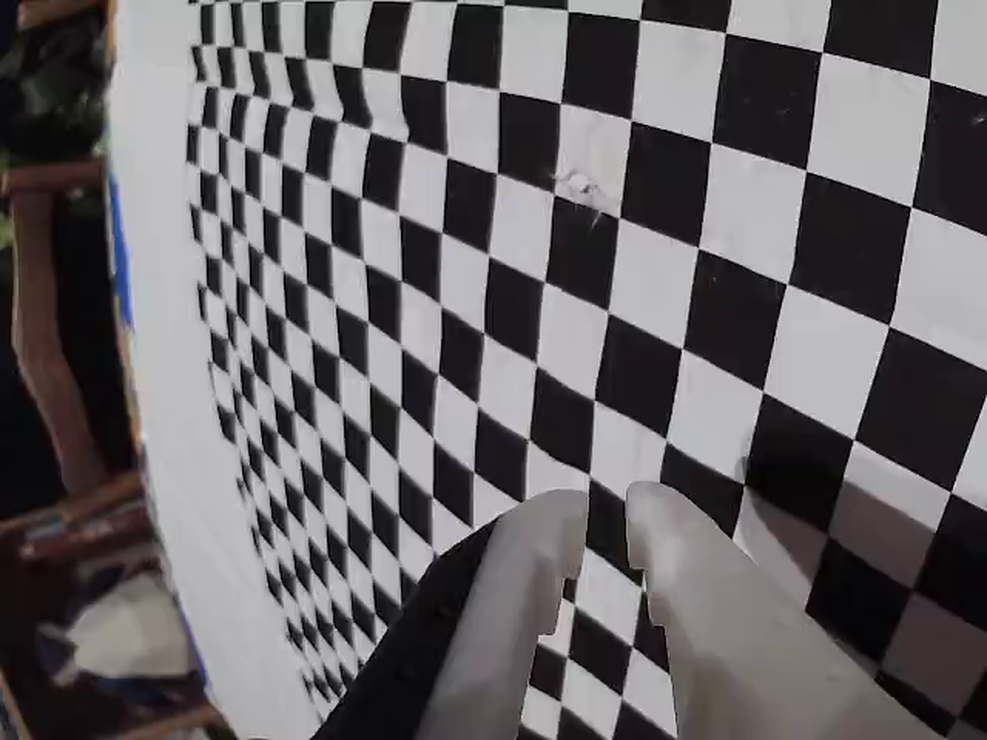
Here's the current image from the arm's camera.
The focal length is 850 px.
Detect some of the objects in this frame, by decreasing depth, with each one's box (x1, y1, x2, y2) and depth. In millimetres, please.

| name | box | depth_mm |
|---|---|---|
| wooden chair | [0, 160, 108, 496] | 676 |
| black and white checkerboard | [188, 0, 987, 740] | 206 |

